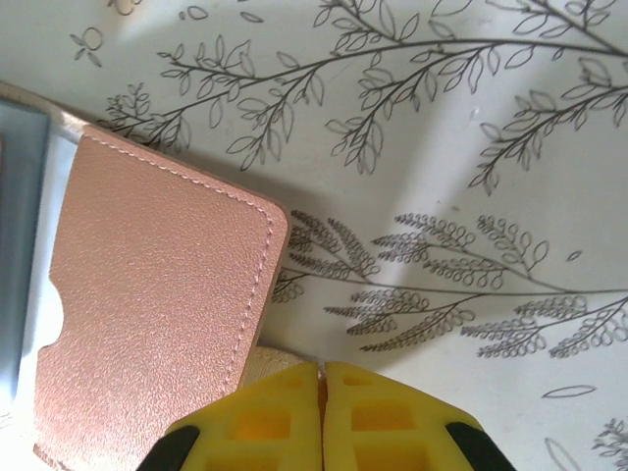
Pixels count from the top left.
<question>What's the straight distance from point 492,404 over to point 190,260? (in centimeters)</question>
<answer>8.2 cm</answer>
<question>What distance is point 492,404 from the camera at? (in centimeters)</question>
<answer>9.5 cm</answer>
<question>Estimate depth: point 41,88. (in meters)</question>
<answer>0.106 m</answer>
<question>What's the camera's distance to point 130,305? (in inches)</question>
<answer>3.9 in</answer>
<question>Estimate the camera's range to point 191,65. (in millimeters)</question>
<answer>95 mm</answer>
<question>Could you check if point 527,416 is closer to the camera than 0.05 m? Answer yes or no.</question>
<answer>No</answer>
